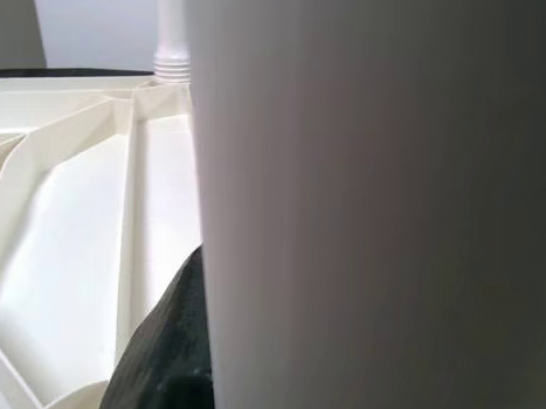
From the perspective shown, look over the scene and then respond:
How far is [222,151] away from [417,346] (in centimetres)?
3.5

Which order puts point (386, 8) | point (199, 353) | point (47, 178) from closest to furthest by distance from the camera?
point (386, 8), point (199, 353), point (47, 178)

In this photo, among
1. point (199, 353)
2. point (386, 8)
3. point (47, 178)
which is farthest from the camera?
point (47, 178)

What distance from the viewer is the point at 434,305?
57 millimetres

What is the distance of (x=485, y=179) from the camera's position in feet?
0.165

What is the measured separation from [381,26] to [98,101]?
0.478 metres

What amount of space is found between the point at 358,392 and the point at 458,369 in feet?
0.045

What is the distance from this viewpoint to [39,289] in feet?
0.866

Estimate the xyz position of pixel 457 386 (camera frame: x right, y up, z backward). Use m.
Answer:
(0.024, -0.024, -0.061)

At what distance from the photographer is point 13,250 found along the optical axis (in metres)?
0.298

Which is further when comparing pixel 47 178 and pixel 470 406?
pixel 47 178

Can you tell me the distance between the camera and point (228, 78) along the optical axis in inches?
2.17

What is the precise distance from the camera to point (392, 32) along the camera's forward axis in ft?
0.155

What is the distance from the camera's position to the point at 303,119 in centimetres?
5.3

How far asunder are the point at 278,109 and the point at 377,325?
0.030m

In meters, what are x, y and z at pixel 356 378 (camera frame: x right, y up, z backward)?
(0.011, -0.023, -0.063)

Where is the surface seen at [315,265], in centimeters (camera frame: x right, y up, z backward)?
(0.5, -0.8, -5.9)

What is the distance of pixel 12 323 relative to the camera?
239 mm

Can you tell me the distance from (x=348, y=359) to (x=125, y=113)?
1.513ft

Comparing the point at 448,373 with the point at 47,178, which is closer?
the point at 448,373

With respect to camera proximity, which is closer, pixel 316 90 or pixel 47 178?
pixel 316 90

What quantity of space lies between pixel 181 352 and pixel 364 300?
28mm

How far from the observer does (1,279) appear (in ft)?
0.890
